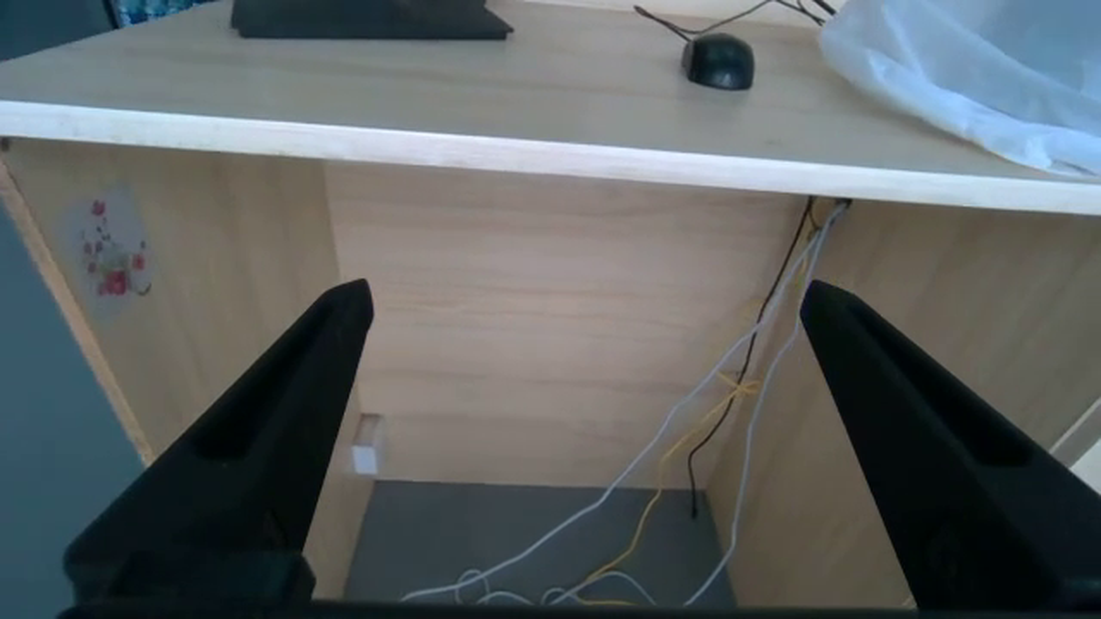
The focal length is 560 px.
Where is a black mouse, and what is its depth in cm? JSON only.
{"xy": [716, 61], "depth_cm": 42.5}
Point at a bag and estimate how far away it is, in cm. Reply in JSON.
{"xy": [984, 66], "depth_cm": 33.9}
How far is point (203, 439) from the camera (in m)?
0.08
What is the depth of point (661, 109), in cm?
36.2
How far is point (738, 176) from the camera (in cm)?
29.6
